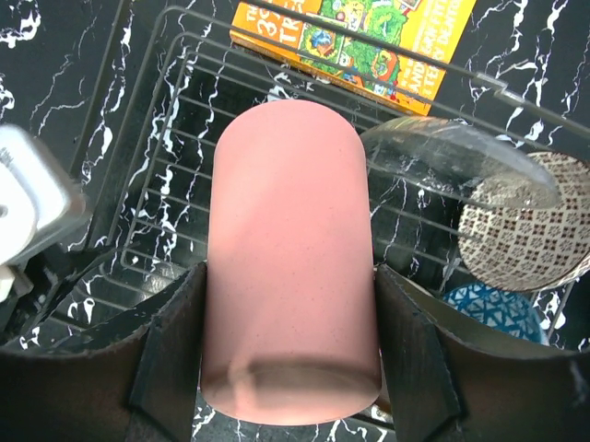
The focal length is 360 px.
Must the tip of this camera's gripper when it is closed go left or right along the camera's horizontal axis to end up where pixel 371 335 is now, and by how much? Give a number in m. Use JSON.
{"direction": "right", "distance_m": 0.025}

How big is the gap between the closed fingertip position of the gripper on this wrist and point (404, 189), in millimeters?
246

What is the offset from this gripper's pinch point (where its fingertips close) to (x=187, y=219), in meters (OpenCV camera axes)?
(-0.110, -0.025, 0.213)

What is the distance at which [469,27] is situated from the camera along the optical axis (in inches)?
13.77

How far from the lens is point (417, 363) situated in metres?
0.091

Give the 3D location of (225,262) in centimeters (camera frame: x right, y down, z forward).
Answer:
(-2.4, 1.2, 11.8)

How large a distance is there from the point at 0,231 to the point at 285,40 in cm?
27.9

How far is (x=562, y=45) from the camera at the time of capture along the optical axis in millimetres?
354

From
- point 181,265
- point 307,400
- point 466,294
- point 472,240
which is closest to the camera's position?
point 307,400

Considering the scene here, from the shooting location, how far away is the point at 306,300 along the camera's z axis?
0.347 feet

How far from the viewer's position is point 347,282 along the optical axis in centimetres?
11.5

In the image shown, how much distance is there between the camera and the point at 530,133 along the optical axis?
1.186ft

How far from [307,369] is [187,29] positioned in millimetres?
351

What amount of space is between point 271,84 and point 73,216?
10.15 inches

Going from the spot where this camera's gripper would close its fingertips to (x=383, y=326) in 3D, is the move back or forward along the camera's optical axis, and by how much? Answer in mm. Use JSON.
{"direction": "back", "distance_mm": 25}

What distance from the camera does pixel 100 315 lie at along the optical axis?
370 mm

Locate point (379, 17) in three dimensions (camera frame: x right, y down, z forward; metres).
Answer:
(0.073, -0.189, 0.326)

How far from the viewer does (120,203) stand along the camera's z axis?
356 millimetres

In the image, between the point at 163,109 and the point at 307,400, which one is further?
the point at 163,109

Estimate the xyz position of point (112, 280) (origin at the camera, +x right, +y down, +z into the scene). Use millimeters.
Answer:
(-189, 57, 366)

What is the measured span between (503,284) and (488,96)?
187 millimetres

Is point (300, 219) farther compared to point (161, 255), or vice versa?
point (161, 255)

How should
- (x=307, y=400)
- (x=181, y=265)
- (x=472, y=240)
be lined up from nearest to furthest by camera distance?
(x=307, y=400) < (x=472, y=240) < (x=181, y=265)

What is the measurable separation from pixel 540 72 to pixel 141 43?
393 millimetres

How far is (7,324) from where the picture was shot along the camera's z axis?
7.70 inches

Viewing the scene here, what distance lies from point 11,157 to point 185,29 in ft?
0.889
